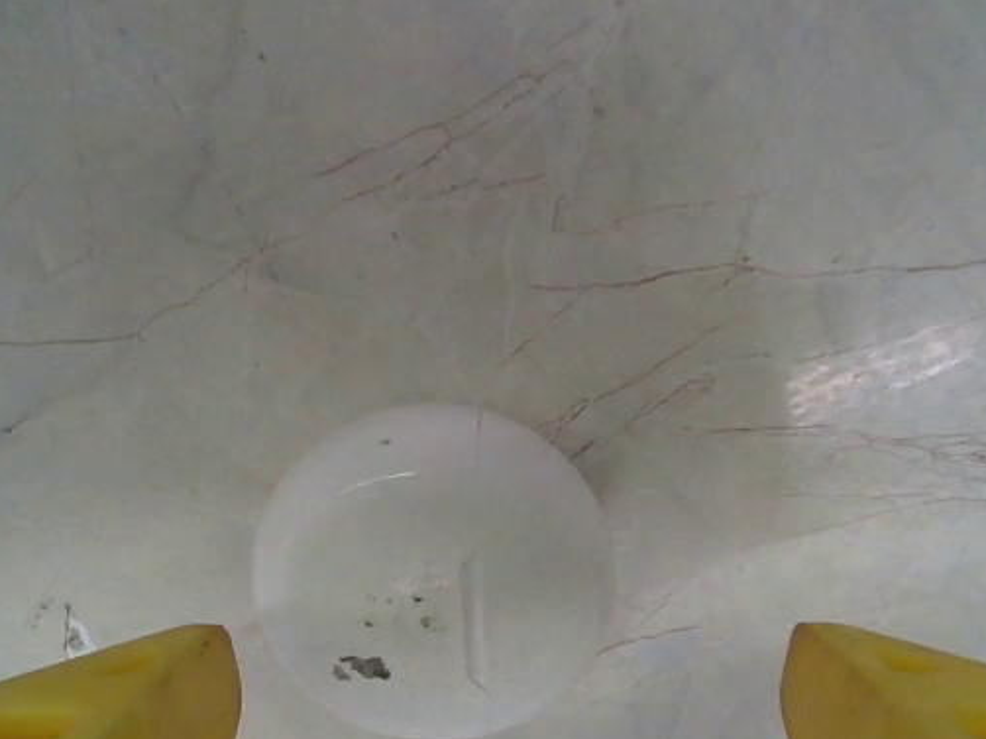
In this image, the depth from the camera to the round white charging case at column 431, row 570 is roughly 9.6 centimeters.
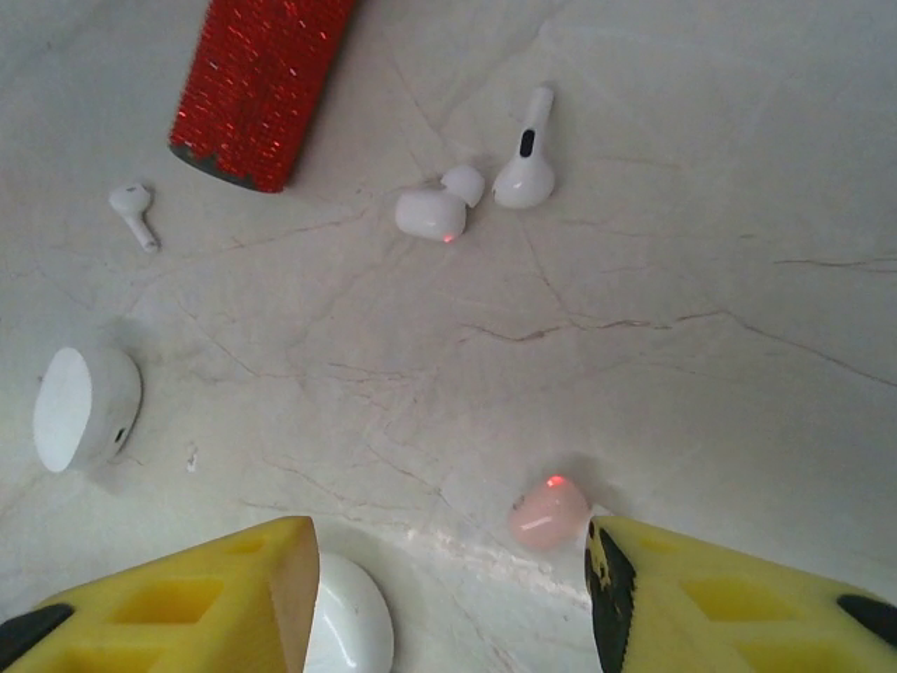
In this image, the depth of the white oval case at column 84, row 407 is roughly 22.6 centimeters.
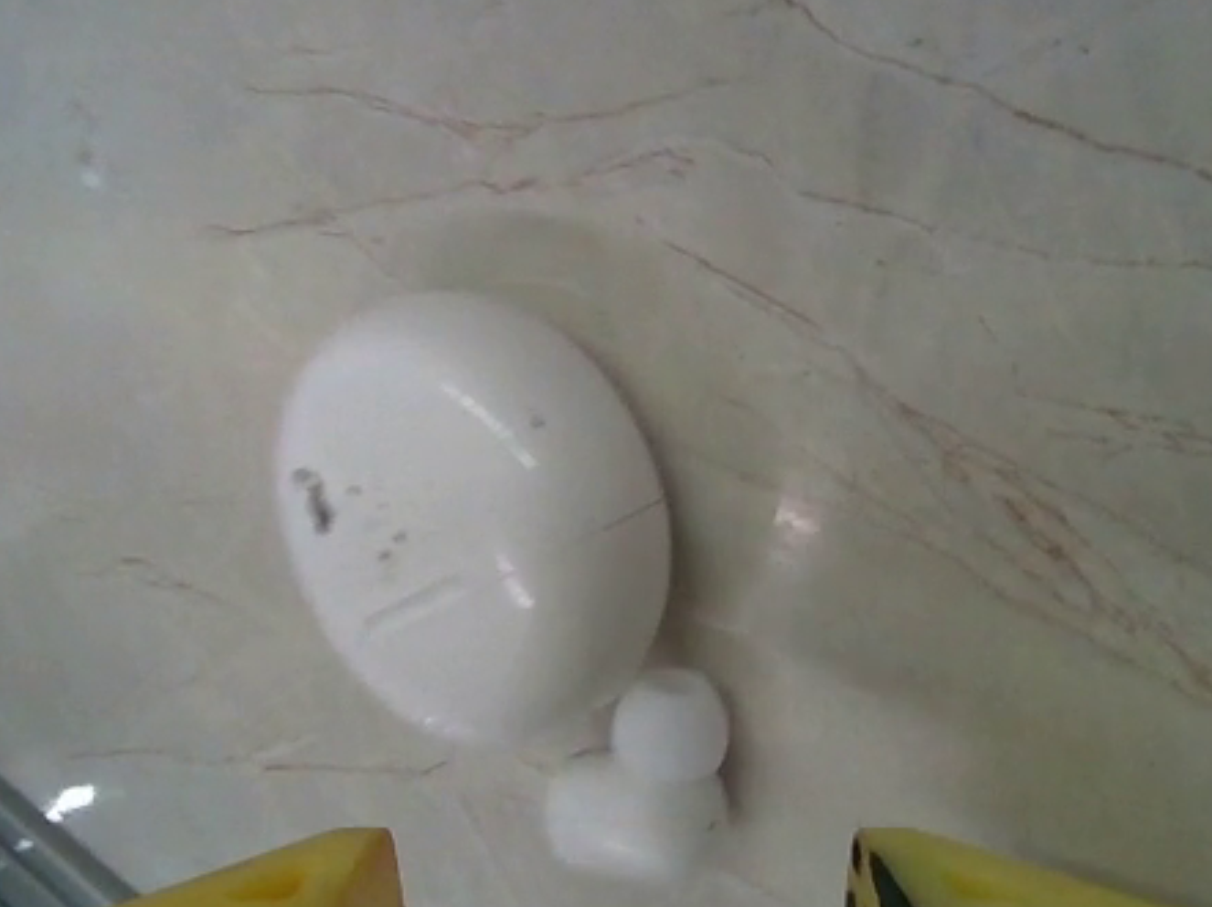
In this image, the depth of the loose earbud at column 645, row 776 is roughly 11.3 centimeters.
